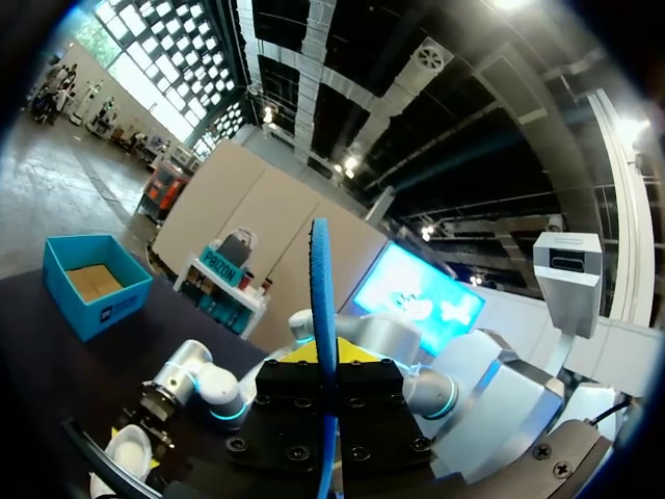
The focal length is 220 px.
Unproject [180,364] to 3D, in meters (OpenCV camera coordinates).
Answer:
(-0.356, 0.260, 0.381)

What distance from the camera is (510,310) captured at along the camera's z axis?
185.2 centimetres

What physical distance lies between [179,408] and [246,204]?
2201 millimetres

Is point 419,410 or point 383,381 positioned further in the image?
point 419,410

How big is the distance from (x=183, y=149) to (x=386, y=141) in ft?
15.360

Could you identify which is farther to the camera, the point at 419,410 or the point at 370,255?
the point at 370,255

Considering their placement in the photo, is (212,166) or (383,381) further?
(212,166)

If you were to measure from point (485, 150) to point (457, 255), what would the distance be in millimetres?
3532

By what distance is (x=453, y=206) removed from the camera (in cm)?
504.2

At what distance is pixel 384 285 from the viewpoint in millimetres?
1915

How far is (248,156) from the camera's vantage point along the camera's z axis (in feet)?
7.449

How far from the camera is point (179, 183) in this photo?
3.284 metres

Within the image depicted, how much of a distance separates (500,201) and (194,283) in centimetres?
561.6

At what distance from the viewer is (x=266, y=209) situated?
87.85 inches

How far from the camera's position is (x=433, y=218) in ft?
19.246

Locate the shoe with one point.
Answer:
(124, 452)

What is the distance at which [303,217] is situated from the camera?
221.8 cm

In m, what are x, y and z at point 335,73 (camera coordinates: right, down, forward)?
(0.085, -3.857, 3.516)

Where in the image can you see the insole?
(321,303)
